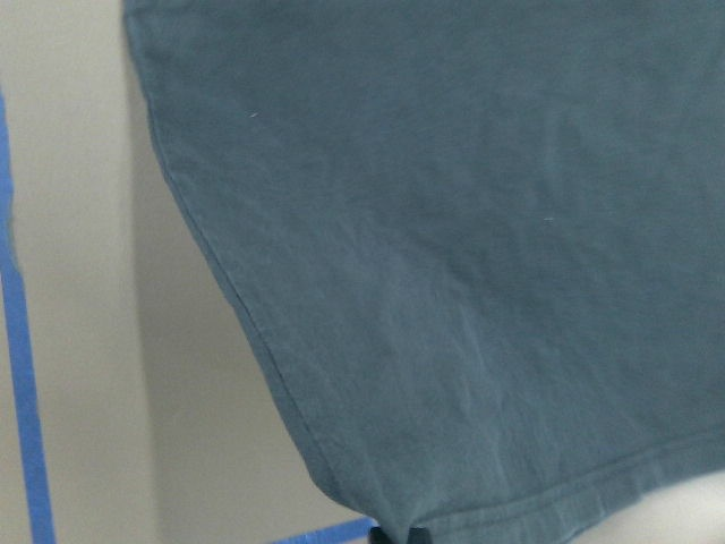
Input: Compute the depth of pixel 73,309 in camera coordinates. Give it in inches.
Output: It's 10.2 inches away.
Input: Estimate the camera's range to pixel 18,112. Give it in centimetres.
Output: About 26.4 centimetres from the camera.
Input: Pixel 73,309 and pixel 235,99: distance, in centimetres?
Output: roughly 13.7 centimetres
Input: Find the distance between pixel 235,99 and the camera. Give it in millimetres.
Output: Estimated at 285 millimetres.
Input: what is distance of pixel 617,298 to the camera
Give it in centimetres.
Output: Roughly 31.8 centimetres.
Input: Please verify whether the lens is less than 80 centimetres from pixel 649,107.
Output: yes
